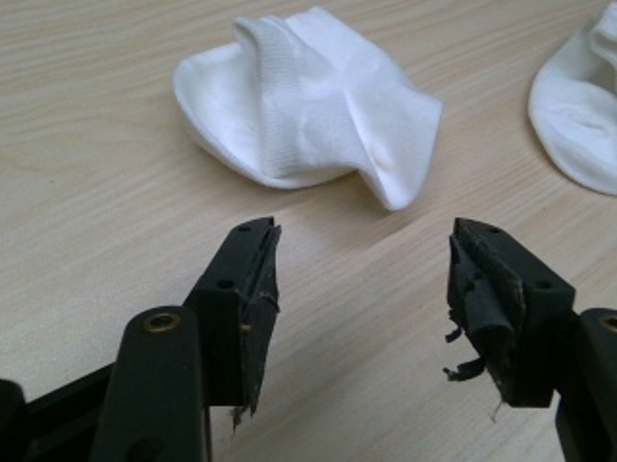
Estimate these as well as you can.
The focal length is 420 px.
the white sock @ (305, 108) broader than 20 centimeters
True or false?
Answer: False
